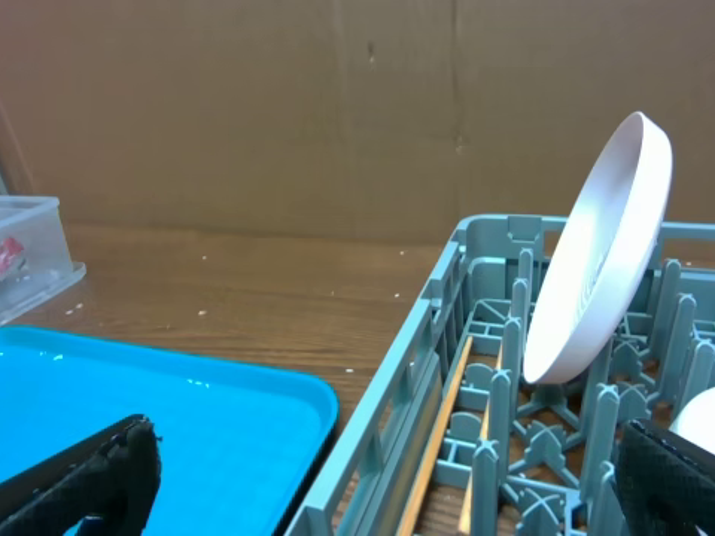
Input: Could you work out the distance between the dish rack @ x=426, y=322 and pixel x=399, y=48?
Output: 14.9 inches
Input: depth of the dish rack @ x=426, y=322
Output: 11.8 inches
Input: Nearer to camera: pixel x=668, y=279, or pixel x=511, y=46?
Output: pixel x=668, y=279
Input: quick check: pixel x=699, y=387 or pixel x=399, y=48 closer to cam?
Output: pixel x=699, y=387
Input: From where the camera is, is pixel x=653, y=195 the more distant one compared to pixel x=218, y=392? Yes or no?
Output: no
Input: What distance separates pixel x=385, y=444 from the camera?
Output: 9.8 inches
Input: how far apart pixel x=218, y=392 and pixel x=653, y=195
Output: 13.5 inches
